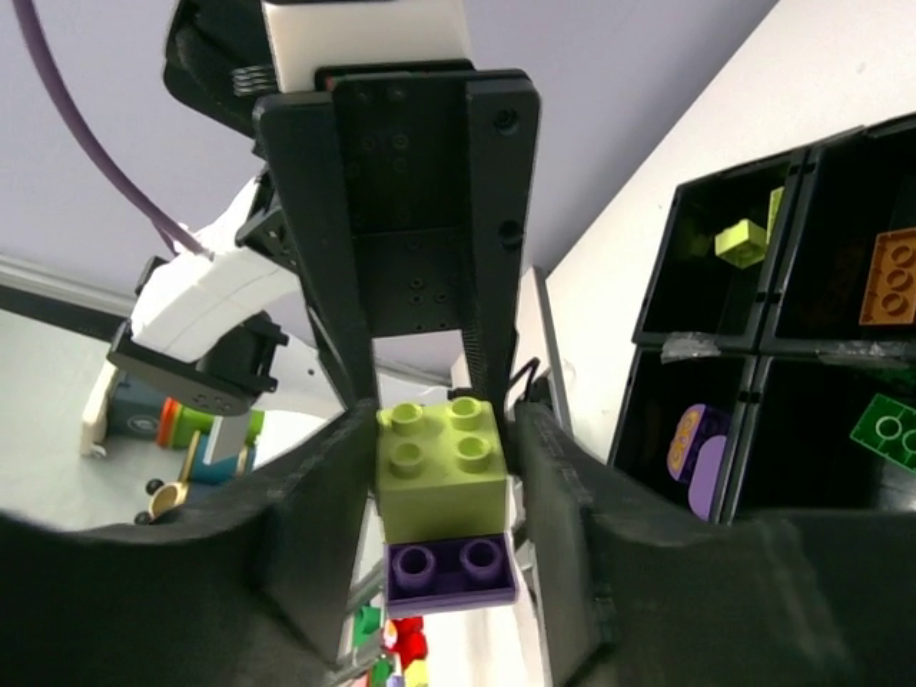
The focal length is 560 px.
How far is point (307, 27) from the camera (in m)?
0.155
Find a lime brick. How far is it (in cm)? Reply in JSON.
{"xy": [441, 458], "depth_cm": 14.3}
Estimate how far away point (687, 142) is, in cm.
60.4
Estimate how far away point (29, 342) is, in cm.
234.0
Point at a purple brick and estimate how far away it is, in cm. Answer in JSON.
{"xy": [451, 570], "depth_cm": 14.0}
